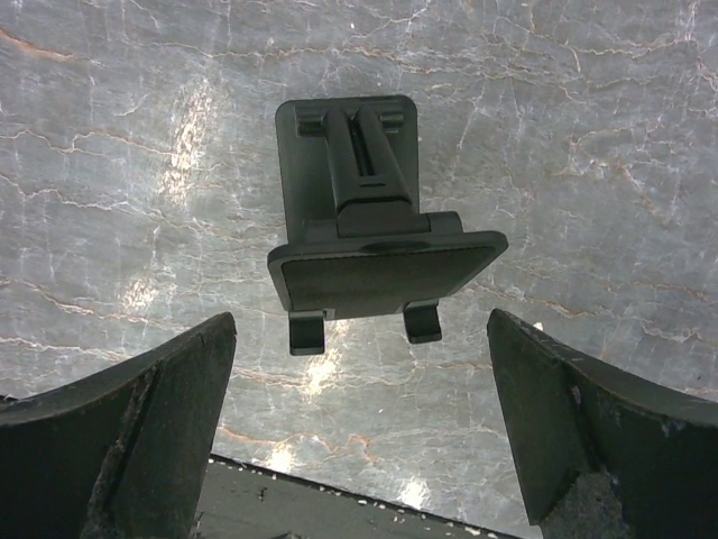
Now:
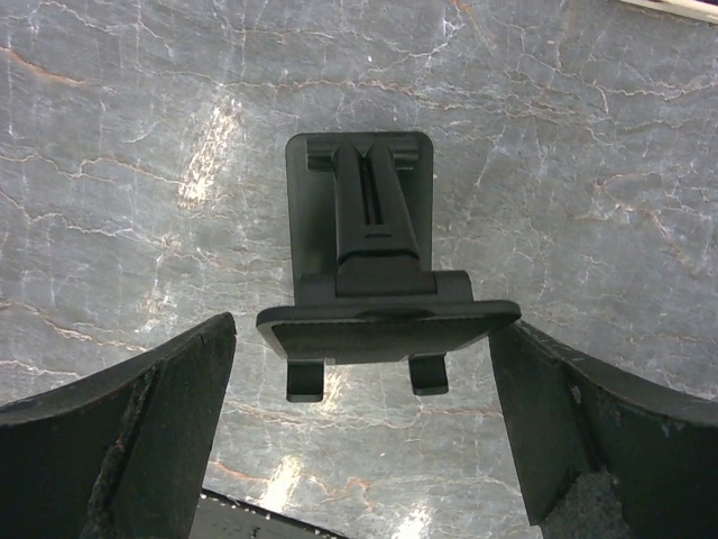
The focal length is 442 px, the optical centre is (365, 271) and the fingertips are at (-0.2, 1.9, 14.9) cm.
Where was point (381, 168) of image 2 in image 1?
[370, 126]
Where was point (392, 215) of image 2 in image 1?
[383, 166]
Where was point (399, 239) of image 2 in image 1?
[392, 187]
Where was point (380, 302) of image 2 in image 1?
[379, 239]
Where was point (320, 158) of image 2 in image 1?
[310, 124]
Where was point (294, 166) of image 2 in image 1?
[284, 132]
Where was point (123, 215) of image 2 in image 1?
[118, 188]
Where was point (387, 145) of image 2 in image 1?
[373, 107]
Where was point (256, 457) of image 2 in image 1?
[260, 420]
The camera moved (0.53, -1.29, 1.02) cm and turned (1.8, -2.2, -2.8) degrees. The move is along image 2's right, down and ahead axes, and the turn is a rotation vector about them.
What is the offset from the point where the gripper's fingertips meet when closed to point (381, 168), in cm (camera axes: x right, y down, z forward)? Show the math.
Match in image 1: (370, 126)
Lens distortion: small
Without the rotation = (370, 126) rotated by (-1.8, 2.2, 2.8) degrees = (394, 142)
Shift in y = 142 − 168 = -26 px
Pixels from centre = 142 − 271 = -129 px
Depth = (focal length × move down − pixels from centre × move ahead) ÷ shift = (442 × (-1.29) − (-129) × 1.02) ÷ (-26) = (-570.18 − (-131.58)) ÷ (-26) = -438.6 ÷ (-26) = 16.9 cm
Right of the camera = (x − centre x) × depth ÷ focal length = (381 − 365) × 16.9 ÷ 442 = 0.6 cm
Down from the camera = (y − centre y) × depth ÷ focal length = (168 − 271) × 16.9 ÷ 442 = -3.9 cm
Offset = (right, down, depth) − fingertips = (0.6, -3.9, 16.9) − (-0.2, 1.9, 14.9) = (0.8, -5.8, 2.0) cm
Is that point where the fingertips would close? no
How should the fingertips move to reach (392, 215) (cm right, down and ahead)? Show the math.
Match in image 1: (383, 166)
Lens distortion: small
Without the rotation = (383, 166) rotated by (-1.8, 2.2, 2.8) degrees = (405, 182)
Shift in y = 182 − 215 = -33 px
Pixels from centre = 182 − 271 = -89 px
Depth = (focal length × move down − pixels from centre × move ahead) ÷ shift = (442 × (-1.29) − (-89) × 1.02) ÷ (-33) = (-570.18 − (-90.78)) ÷ (-33) = -479.4 ÷ (-33) = 14.5 cm
Right of the camera = (x − centre x) × depth ÷ focal length = (392 − 365) × 14.5 ÷ 442 = 0.9 cm
Down from the camera = (y − centre y) × depth ÷ focal length = (215 − 271) × 14.5 ÷ 442 = -1.8 cm
Offset = (right, down, depth) − fingertips = (0.9, -1.8, 14.5) − (-0.2, 1.9, 14.9) = (1.1, -3.7, -0.4) cm
Is that point where the fingertips would close? no
